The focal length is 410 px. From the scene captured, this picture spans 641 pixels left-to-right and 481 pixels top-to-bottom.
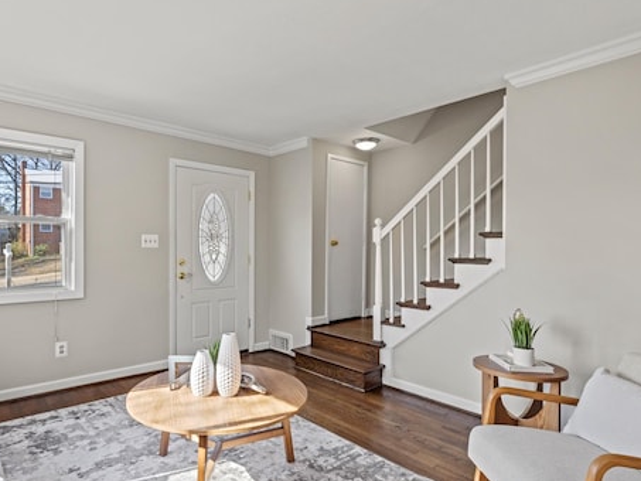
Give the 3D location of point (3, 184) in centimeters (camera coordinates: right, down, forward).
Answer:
(-246, -44, 290)

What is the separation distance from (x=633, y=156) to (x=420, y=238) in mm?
2222

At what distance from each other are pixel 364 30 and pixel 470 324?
2.19m

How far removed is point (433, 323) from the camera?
343 cm

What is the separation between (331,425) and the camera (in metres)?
2.82

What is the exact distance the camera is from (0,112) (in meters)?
2.86

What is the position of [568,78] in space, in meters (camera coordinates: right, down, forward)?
(1.55, -1.02, 2.86)

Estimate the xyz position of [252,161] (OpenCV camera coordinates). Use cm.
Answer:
(-80, -89, 463)

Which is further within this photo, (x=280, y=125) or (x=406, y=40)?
(x=280, y=125)

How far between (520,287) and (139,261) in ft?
10.3

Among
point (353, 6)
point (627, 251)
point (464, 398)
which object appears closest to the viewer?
point (353, 6)

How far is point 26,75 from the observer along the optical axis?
266cm

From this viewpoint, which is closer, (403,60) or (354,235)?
(403,60)

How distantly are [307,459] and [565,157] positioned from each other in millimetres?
2484

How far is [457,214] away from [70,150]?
3.21 m

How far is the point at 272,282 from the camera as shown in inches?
187

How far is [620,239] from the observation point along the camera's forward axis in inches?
104

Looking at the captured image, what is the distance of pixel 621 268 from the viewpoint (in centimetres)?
264

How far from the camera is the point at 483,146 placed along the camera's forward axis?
4.21 m

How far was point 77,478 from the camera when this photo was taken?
193 centimetres

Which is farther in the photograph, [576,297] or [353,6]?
[576,297]

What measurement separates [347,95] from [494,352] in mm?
2215

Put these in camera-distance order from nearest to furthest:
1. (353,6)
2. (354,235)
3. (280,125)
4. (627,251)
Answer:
(353,6) < (627,251) < (280,125) < (354,235)
